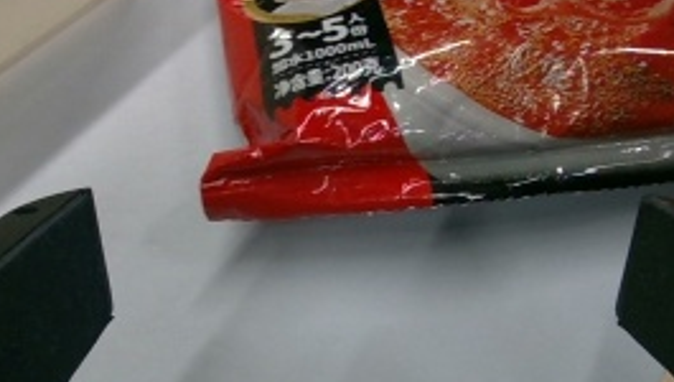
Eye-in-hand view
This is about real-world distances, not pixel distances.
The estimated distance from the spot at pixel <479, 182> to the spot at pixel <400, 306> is 37 millimeters.
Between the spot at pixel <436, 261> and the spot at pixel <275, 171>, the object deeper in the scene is the spot at pixel <436, 261>.
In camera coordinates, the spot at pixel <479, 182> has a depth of 128 millimeters.
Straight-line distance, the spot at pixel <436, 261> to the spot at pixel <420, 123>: 40 millimeters.
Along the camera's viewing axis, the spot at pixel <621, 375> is 132 millimeters out.
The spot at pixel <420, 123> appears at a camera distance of 126 millimeters.
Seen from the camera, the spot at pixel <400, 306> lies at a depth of 139 millimeters.
